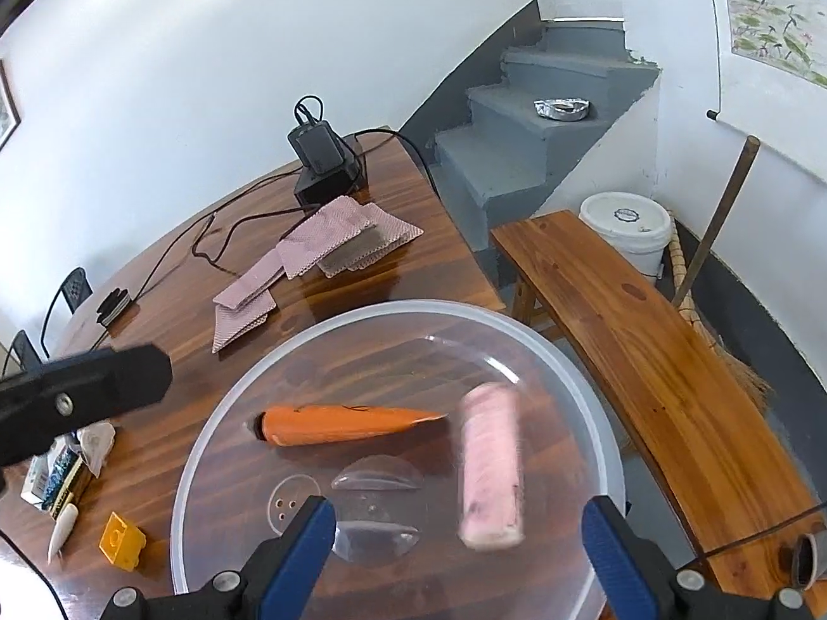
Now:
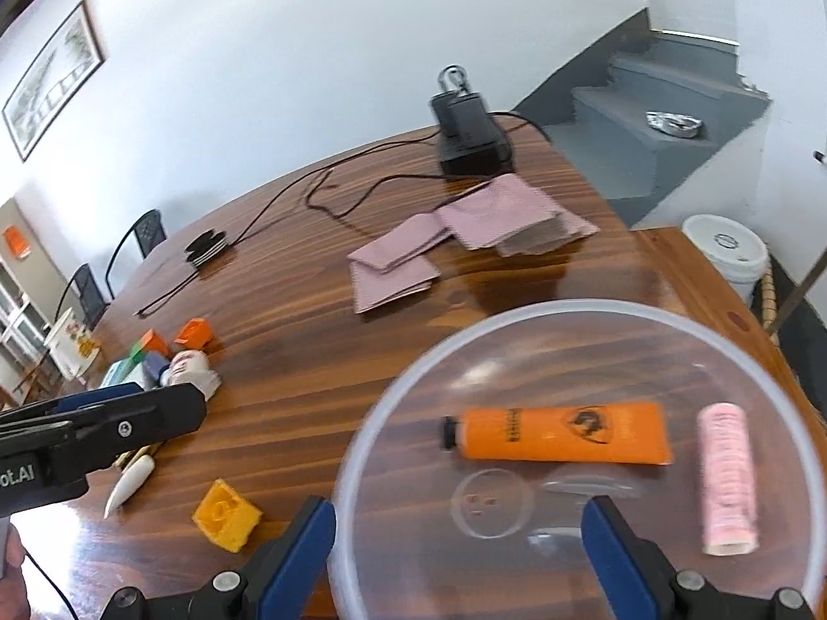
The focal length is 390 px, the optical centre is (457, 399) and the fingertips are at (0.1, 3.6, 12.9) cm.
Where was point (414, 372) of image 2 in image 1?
[229, 399]
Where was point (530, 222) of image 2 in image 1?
[341, 241]
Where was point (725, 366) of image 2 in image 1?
[511, 347]
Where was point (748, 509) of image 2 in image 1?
[505, 496]
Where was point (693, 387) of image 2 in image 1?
[482, 371]
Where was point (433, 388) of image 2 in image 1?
[252, 408]
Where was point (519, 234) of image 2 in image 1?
[332, 254]
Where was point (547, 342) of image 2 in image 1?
[351, 349]
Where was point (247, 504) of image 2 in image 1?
[135, 530]
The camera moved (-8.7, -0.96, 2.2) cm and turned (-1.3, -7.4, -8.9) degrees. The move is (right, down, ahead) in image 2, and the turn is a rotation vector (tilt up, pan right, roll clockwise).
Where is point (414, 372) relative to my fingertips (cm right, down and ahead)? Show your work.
Same point in image 1: (229, 399)
Lens distortion: too large to triangulate
Depth by eye ≈ 20.3 cm
Right of the camera = (x - centre x) * depth / focal length = (414 - 457) * 20.3 / 390 = -2.2 cm
Down from the camera = (y - centre y) * depth / focal length = (372 - 399) * 20.3 / 390 = -1.4 cm
From the fingertips = (right, down, depth) - fingertips = (-2.2, -1.4, 20.3) - (0.1, 3.6, 12.9) = (-2.3, -5.0, 7.4) cm
Is that point where the fingertips would close? no
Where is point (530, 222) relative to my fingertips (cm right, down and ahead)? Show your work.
Same point in image 1: (341, 241)
Lens distortion: too large to triangulate
Depth by eye ≈ 25.7 cm
Right of the camera ≈ 5.3 cm
Down from the camera ≈ -12.8 cm
From the fingertips = (right, down, depth) - fingertips = (5.3, -12.8, 25.7) - (0.1, 3.6, 12.9) = (5.2, -16.4, 12.8) cm
Is that point where the fingertips would close? no
